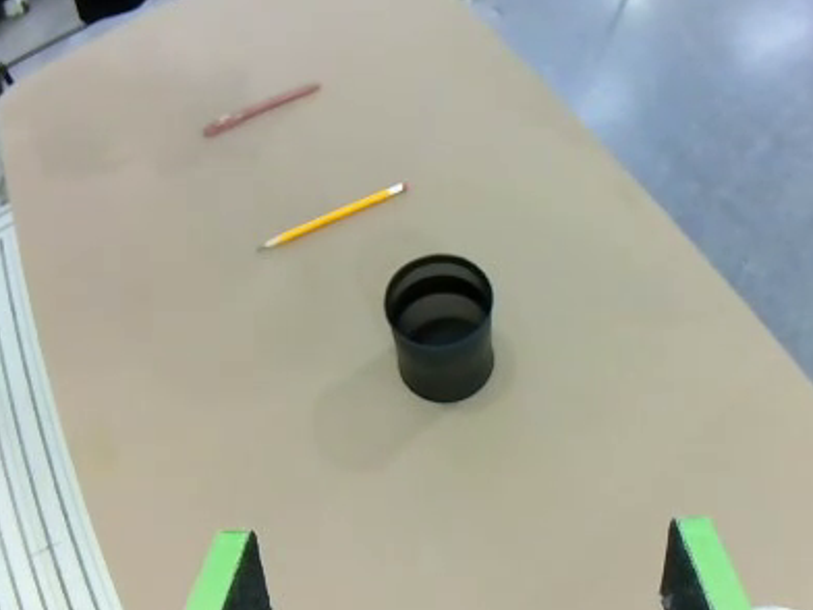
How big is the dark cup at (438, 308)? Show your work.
Real span ≈ 11.8 cm
Edge pixels: (438, 256), (438, 401)
Apparent span = 401 − 256 = 145 px
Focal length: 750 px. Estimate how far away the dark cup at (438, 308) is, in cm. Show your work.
Depth = focal length × real span / apparent span = 750 × 11.8 / 145 = 61.0 cm
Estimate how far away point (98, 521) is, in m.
0.587
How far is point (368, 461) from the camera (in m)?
0.602
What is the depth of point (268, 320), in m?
0.674
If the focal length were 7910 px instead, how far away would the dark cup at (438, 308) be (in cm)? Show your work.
Depth = focal length × real span / apparent span = 7910 × 11.8 / 145 = 643.7 cm
